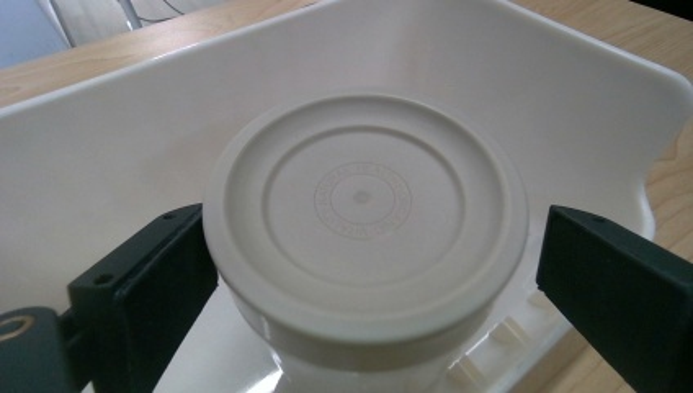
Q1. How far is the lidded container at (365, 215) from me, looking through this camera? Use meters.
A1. 0.086

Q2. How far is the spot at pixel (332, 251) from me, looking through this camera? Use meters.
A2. 0.079

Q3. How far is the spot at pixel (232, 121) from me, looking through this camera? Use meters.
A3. 0.152

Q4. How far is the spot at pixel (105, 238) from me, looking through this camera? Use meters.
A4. 0.148

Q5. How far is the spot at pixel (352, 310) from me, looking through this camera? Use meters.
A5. 0.069

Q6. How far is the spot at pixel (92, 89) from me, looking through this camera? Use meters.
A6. 0.117

